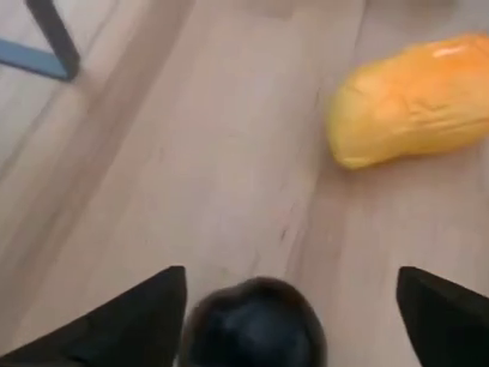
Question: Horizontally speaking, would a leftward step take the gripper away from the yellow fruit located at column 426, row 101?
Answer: Yep.

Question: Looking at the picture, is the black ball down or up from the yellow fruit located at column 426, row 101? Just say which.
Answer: Down.

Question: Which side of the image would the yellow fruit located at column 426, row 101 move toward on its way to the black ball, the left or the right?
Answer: Left.

